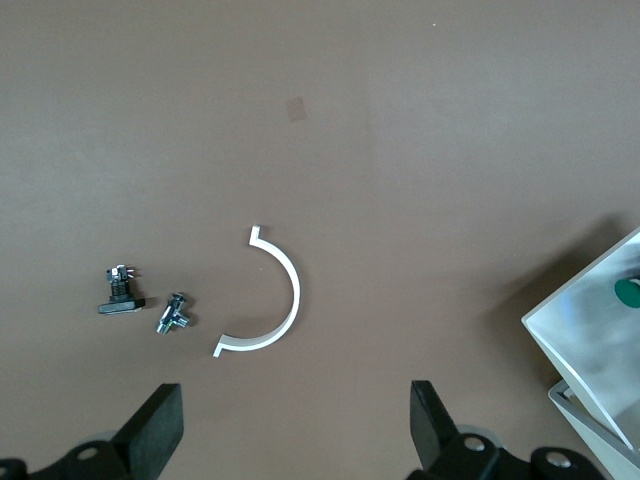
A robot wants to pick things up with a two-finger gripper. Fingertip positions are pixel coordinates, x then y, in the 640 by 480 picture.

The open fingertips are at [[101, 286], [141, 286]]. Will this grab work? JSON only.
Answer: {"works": true}

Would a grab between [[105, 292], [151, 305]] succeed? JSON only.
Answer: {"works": true}

